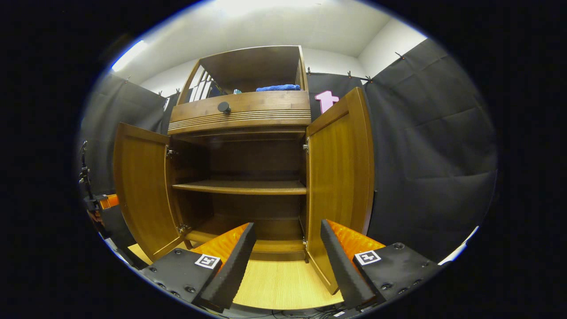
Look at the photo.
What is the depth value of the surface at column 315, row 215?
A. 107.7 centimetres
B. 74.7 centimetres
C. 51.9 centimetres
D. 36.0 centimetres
D. 36.0 centimetres
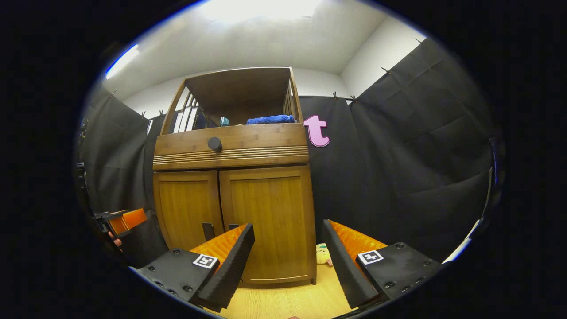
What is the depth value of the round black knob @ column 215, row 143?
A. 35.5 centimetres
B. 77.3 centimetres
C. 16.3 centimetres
A. 35.5 centimetres
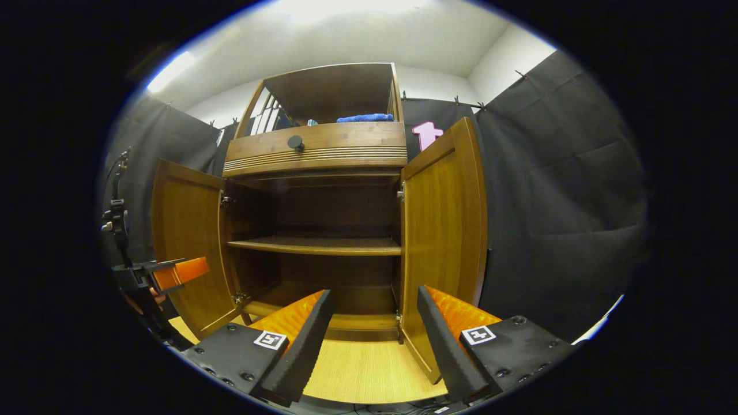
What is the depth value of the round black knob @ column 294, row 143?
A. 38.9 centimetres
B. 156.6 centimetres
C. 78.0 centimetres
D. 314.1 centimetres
A. 38.9 centimetres
